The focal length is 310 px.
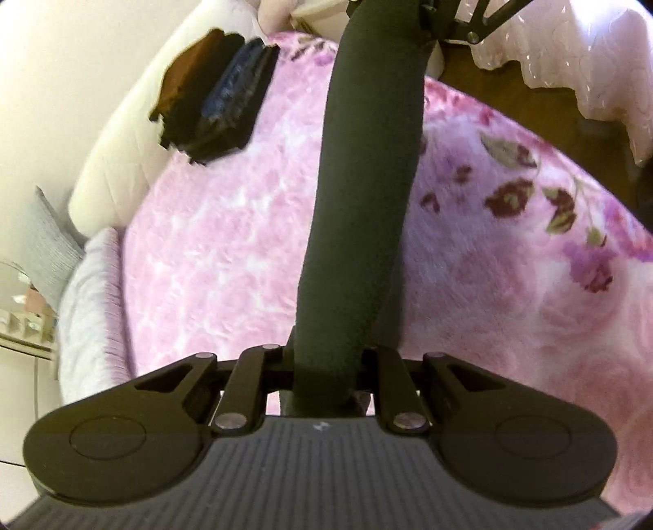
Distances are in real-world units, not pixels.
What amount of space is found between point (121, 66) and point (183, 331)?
3.159ft

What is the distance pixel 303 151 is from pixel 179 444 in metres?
0.54

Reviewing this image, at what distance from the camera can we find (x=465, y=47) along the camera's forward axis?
0.95 m

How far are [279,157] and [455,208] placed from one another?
0.37 meters

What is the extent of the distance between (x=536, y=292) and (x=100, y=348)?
3.287ft

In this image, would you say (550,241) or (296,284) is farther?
(296,284)

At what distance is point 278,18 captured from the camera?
2.438 feet

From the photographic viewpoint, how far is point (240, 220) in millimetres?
591

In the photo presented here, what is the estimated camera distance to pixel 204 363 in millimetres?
86

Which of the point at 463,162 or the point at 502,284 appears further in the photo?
the point at 463,162

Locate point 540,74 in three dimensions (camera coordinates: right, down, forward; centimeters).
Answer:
(71.1, -62.3, 68.0)

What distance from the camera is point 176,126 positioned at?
2.011 ft

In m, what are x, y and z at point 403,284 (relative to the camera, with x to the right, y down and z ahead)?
(0.092, 0.024, 0.349)

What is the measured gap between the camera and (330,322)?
0.09 meters

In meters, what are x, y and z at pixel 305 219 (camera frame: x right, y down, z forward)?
(-0.029, -0.069, 0.478)

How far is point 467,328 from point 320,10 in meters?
0.93

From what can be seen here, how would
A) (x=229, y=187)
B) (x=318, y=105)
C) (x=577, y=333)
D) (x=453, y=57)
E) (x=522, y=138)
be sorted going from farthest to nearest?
(x=453, y=57), (x=229, y=187), (x=318, y=105), (x=522, y=138), (x=577, y=333)

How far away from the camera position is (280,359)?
0.10 metres

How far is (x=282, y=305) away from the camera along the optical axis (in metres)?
0.46

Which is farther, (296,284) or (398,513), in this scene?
(296,284)

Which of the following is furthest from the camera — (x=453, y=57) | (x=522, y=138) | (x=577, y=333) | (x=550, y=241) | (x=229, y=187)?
(x=453, y=57)

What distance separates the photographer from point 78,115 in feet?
2.55

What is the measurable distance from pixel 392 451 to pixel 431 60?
129.5 centimetres
